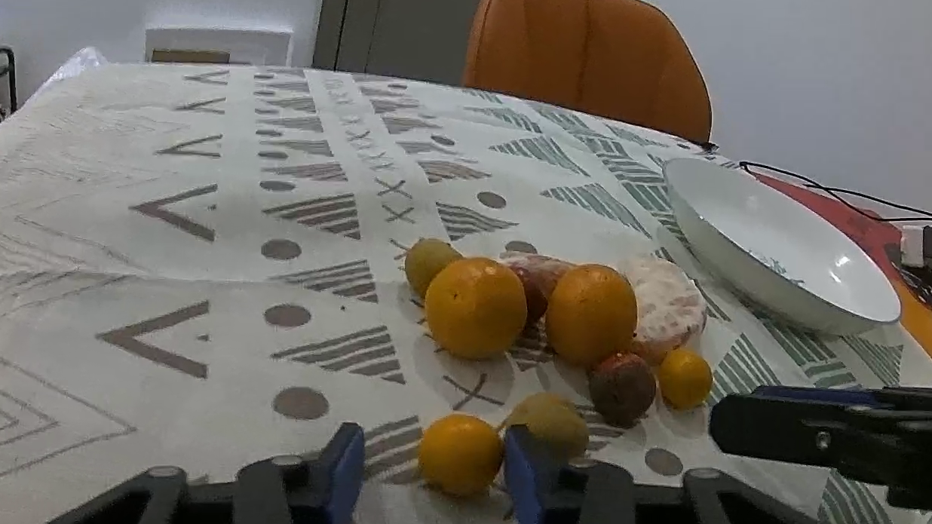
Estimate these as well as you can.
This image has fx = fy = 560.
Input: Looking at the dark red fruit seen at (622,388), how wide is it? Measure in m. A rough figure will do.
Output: 0.03 metres
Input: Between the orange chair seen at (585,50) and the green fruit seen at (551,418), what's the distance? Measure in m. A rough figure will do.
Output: 0.83 metres
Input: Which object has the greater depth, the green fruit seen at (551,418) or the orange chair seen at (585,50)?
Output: the orange chair
